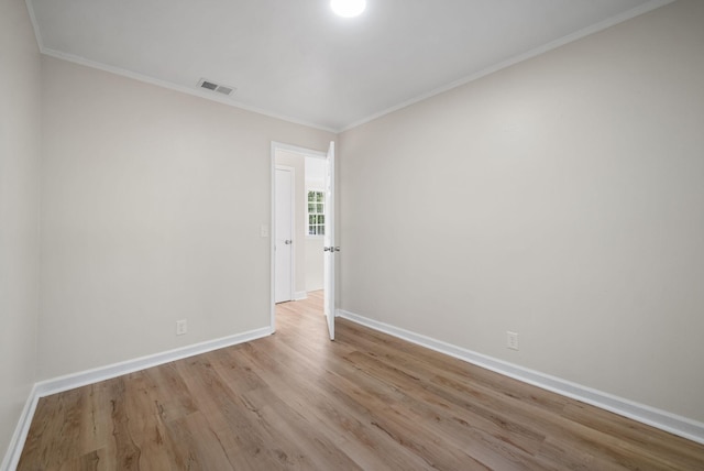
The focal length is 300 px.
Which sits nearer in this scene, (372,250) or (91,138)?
(91,138)

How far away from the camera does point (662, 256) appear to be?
5.95ft

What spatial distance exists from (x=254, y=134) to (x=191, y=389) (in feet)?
8.19

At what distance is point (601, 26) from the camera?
1.99 meters

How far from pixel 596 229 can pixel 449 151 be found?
134cm

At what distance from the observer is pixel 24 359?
1837mm

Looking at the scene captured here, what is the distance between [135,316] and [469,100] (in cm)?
347

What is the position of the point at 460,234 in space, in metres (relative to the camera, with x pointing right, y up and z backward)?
(1.00, 0.01, -2.79)

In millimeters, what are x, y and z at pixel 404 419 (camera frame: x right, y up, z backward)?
(332, -1169, -1912)

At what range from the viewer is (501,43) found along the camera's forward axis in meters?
2.21

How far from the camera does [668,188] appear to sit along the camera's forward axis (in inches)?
70.5

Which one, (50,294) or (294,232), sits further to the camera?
(294,232)

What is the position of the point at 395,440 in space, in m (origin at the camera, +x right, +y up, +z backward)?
(0.25, -1.17, -1.72)

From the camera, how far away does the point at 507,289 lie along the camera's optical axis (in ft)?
8.13

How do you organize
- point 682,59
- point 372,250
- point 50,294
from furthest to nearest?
point 372,250
point 50,294
point 682,59

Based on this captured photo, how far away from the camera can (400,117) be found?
3309mm

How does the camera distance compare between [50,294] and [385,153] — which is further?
[385,153]

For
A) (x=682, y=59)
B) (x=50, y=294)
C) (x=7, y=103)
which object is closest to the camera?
(x=7, y=103)

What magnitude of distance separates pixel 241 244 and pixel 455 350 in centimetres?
240

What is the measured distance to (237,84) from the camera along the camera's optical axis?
280cm

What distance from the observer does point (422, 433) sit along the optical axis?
1.79m

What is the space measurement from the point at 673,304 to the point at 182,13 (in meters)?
3.47

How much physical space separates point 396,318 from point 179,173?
8.73 ft
